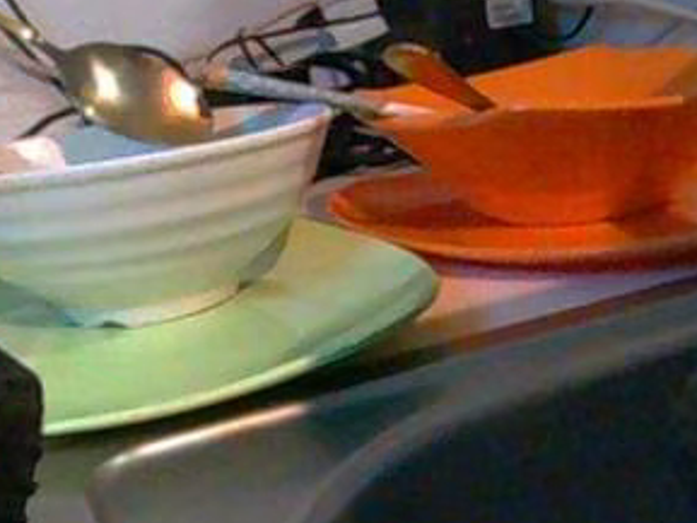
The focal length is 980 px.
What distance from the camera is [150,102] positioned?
0.407 meters

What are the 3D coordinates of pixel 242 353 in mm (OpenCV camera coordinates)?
(-34, 30, 307)

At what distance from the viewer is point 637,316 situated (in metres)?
0.319

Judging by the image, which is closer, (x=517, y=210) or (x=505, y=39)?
(x=517, y=210)

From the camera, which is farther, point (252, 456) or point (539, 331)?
point (539, 331)

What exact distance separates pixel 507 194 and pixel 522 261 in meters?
0.052

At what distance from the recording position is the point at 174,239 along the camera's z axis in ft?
1.013

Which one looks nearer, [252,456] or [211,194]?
[252,456]

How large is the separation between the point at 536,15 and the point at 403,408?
21.67 inches

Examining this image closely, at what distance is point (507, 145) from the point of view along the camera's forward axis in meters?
0.381

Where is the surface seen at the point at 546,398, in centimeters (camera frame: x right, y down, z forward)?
(5.8, 4.1, 28.4)

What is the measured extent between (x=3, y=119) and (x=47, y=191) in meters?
0.603

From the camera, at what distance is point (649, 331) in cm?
31.0

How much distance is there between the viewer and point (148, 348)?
0.326m

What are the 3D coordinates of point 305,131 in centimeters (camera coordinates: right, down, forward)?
(-1.5, -4.4, 33.4)

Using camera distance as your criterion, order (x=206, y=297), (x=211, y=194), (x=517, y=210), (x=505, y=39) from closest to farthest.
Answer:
(x=211, y=194) → (x=206, y=297) → (x=517, y=210) → (x=505, y=39)

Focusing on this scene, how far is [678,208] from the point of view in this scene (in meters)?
0.409

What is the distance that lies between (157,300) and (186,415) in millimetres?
72

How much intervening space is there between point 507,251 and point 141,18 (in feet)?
1.939

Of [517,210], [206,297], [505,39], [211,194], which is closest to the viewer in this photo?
[211,194]

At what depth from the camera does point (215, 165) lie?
0.303 meters

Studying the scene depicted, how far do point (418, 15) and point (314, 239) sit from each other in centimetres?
39.0

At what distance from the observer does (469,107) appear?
1.230 ft
